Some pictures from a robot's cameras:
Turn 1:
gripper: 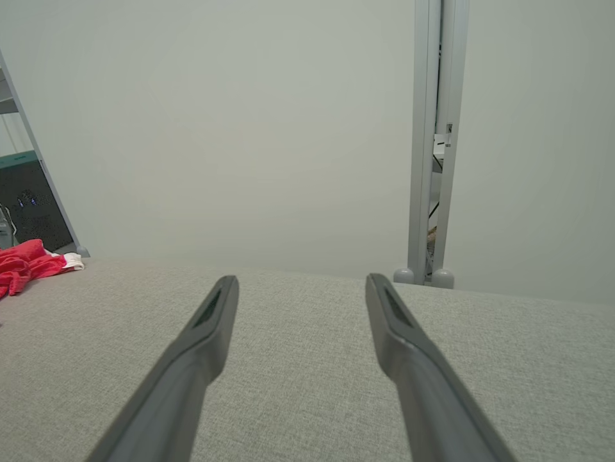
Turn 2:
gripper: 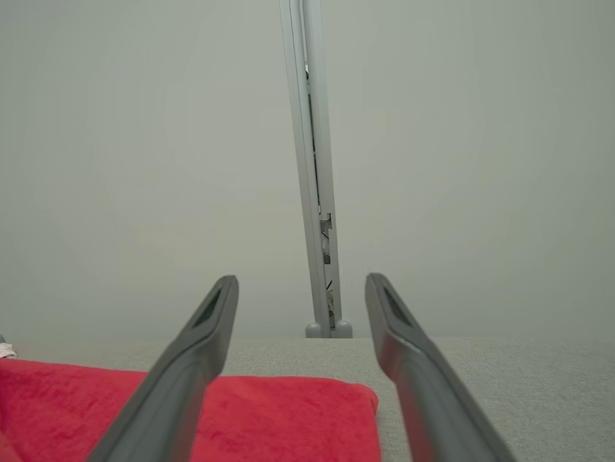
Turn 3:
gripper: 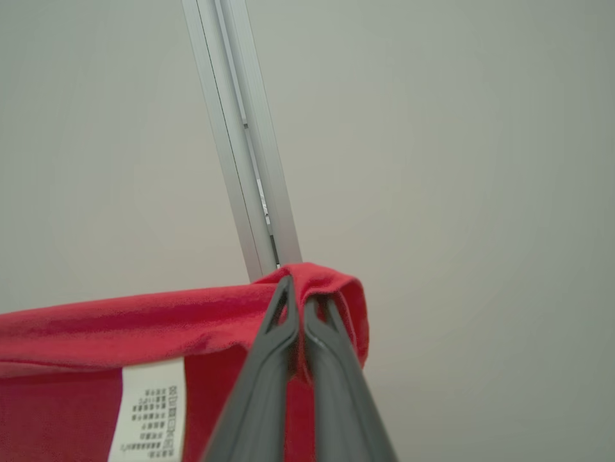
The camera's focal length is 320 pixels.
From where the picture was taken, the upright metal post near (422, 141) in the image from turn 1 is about 53.1 centimeters away.
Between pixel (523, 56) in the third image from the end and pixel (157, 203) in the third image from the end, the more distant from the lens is pixel (157, 203) in the third image from the end.
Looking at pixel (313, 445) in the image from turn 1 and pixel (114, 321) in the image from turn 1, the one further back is pixel (114, 321) in the image from turn 1.
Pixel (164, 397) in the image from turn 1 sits 6.4 centimeters from the camera.
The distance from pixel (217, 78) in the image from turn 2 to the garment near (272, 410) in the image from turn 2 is 59.6 centimeters.
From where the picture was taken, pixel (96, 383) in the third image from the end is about 23.9 centimeters away.
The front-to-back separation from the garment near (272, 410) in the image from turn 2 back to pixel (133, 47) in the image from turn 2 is 32.8 centimeters.
